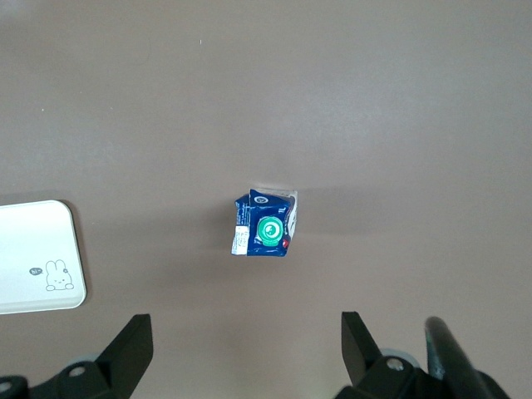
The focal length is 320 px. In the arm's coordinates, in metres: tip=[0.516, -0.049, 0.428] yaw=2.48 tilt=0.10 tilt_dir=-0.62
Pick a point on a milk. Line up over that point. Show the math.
Milk: at (266, 230)
Spot straight below the gripper: (277, 225)
Gap right in the picture ~ -0.014 m
Gap up in the picture ~ -0.005 m
Picture right, in the arm's axes = (cos(yaw), sin(yaw)) = (cos(2.48), sin(2.48)) = (-0.789, 0.614)
Picture up, in the arm's axes = (-sin(yaw), cos(yaw)) = (-0.614, -0.789)
Move = gap right * picture right + gap up * picture up = -0.014 * (-0.789, 0.614) + (-0.005) * (-0.614, -0.789) = (0.014, -0.005) m
Target = tip + move = (0.516, -0.049) + (0.014, -0.005) = (0.530, -0.054) m
Distance to move = sqrt(0.014**2 + (-0.005)**2) = 0.015 m
Lined up before the move (within 0.02 m)? 0.015 < 0.02, so yes
